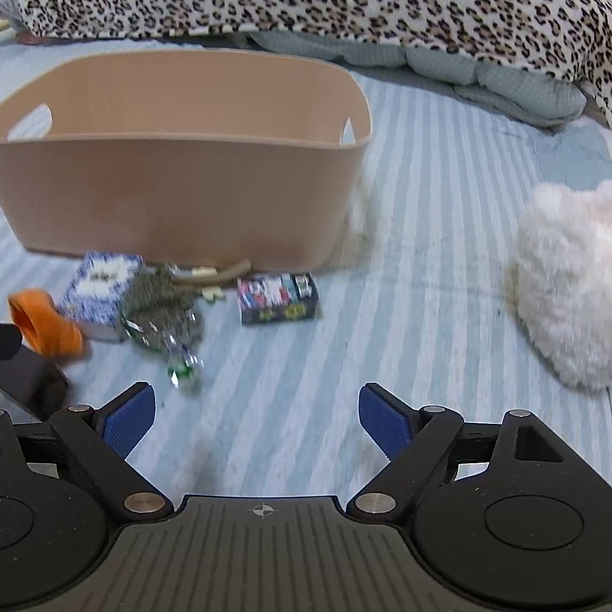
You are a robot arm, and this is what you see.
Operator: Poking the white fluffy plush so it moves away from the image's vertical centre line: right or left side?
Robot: Left
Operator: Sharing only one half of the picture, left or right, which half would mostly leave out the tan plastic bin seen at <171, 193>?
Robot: Right
